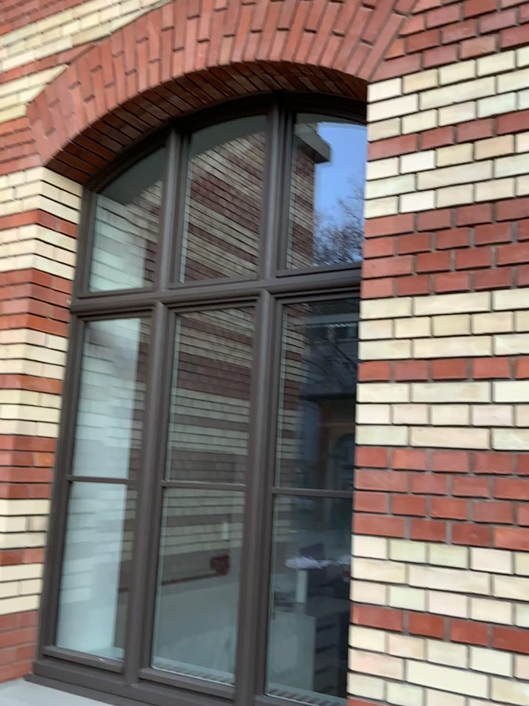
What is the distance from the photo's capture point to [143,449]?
128 inches

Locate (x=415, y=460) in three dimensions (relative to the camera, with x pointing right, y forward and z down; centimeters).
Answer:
(47, 230, 33)

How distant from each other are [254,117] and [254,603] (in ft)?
6.90

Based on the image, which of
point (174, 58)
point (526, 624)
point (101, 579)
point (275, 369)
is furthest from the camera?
point (101, 579)

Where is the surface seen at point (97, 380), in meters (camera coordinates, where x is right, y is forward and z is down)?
(-0.88, 3.94, 0.14)

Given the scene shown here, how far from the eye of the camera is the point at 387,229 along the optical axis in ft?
8.16

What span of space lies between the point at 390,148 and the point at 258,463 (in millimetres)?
1283

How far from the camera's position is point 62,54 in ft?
11.7

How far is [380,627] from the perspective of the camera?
2278mm

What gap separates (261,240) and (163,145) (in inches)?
37.4

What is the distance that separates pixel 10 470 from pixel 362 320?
6.00ft

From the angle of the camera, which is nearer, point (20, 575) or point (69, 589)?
point (20, 575)

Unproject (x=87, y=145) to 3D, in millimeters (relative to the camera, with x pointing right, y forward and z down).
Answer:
(-845, 3578, -988)

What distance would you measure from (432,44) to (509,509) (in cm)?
155

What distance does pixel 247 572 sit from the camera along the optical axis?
287 centimetres

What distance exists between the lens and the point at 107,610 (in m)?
3.85

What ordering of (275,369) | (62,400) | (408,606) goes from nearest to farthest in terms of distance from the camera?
(408,606)
(275,369)
(62,400)

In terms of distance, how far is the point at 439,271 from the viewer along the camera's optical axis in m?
2.36

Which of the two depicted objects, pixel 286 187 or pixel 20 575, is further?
pixel 20 575

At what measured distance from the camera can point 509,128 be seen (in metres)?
2.30

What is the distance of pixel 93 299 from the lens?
3.62 m

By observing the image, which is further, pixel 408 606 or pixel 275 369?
pixel 275 369

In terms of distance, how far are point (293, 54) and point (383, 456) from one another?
1.56 metres
